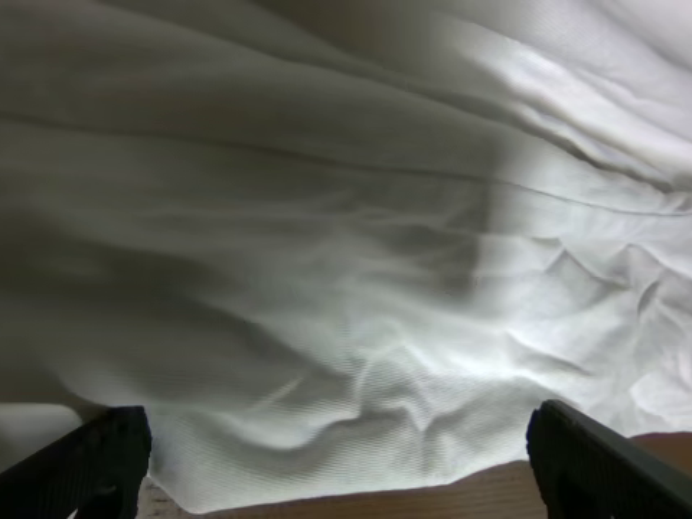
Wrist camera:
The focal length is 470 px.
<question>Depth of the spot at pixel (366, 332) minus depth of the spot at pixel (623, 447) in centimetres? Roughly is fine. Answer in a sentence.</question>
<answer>The spot at pixel (366, 332) sits 5 cm further back.</answer>
